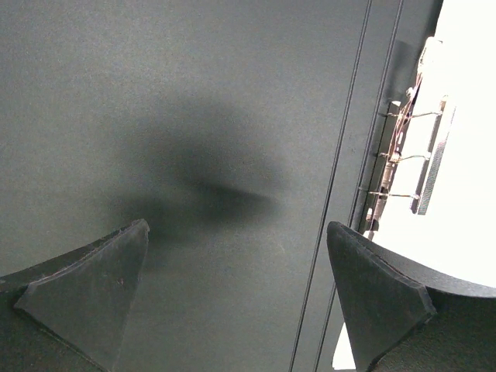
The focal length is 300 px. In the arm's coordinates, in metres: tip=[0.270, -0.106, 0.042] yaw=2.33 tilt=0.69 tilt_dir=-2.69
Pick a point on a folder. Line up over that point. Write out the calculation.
Folder: pixel (457, 186)
Where the gripper would land: (227, 212)
Error right in the picture ≈ 0.160 m
Error up in the picture ≈ 0.008 m
Picture right, in the arm's axes = (cos(yaw), sin(yaw)) = (cos(2.33), sin(2.33)) = (-0.688, 0.725)
Picture up, in the arm's axes = (-sin(yaw), cos(yaw)) = (-0.725, -0.688)
Move = error right × picture right + error up × picture up = 0.160 × (-0.688, 0.725) + 0.008 × (-0.725, -0.688) = (-0.116, 0.110) m
Target = tip + move = (0.270, -0.106) + (-0.116, 0.110) = (0.154, 0.004) m
Distance to move = √((-0.116)² + 0.110²) = 0.160 m
Lined up already (within 0.02 m)? 0.160 ≥ 0.02, so no
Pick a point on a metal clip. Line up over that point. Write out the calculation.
Metal clip: pixel (399, 158)
Where the gripper would land: (227, 212)
Error right in the picture ≈ 0.104 m
Error up in the picture ≈ 0.030 m
Picture right, in the arm's axes = (cos(yaw), sin(yaw)) = (cos(2.33), sin(2.33)) = (-0.688, 0.725)
Picture up, in the arm's axes = (-sin(yaw), cos(yaw)) = (-0.725, -0.688)
Move = error right × picture right + error up × picture up = 0.104 × (-0.688, 0.725) + 0.030 × (-0.725, -0.688) = (-0.093, 0.055) m
Target = tip + move = (0.270, -0.106) + (-0.093, 0.055) = (0.177, -0.051) m
Distance to move = √((-0.093)² + 0.055²) = 0.108 m
Lined up already (within 0.02 m)? 0.108 ≥ 0.02, so no
